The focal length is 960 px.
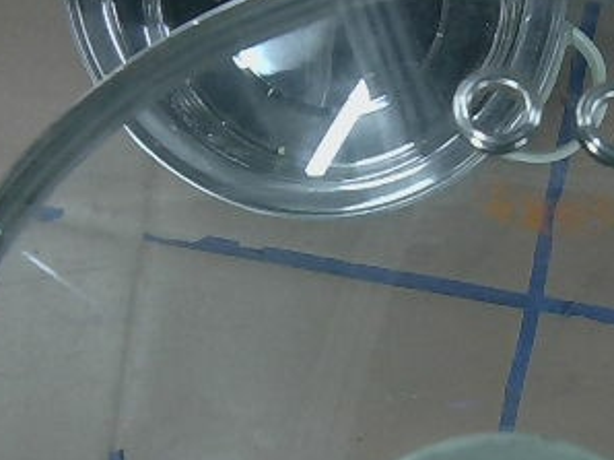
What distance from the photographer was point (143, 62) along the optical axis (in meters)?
0.204

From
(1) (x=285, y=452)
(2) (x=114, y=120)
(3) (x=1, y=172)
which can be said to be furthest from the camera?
(3) (x=1, y=172)

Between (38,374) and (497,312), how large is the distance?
27.3cm

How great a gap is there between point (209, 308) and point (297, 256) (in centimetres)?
6.1

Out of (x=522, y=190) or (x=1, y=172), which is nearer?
(x=522, y=190)

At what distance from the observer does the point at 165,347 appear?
1.912 ft

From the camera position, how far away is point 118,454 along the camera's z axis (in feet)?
1.931

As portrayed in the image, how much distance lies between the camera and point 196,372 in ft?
1.897

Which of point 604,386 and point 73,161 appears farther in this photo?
point 604,386

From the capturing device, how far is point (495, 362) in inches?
22.62

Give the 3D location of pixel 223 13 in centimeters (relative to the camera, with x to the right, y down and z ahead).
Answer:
(-1.7, -4.4, 20.4)

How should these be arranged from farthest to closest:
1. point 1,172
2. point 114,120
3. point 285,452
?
point 1,172 > point 285,452 > point 114,120

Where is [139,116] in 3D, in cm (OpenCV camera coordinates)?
(-3.4, -2.3, 20.8)

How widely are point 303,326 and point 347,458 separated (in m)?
0.083

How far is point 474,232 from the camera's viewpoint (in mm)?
573

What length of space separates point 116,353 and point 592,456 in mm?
457

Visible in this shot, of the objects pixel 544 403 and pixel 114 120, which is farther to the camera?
pixel 544 403

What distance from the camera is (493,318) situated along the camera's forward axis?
574 millimetres

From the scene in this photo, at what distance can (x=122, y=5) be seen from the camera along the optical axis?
49.8cm

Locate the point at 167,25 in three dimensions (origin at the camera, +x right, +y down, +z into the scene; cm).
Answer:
(-7.3, -10.8, 53.5)

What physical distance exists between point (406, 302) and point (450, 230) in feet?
0.168

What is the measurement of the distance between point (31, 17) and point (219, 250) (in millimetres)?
181

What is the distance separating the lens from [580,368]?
57.0 centimetres
